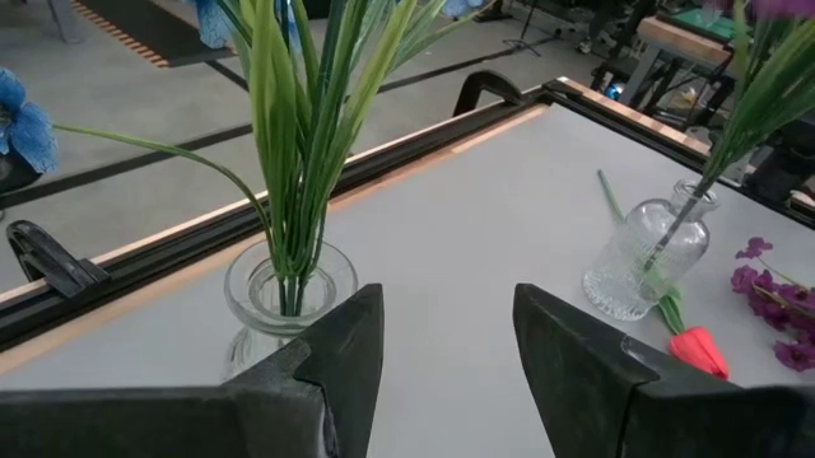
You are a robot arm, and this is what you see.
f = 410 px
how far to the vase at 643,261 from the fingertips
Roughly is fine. around 28 cm
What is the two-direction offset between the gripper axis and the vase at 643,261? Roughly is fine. 18 cm to the right, 8 cm down
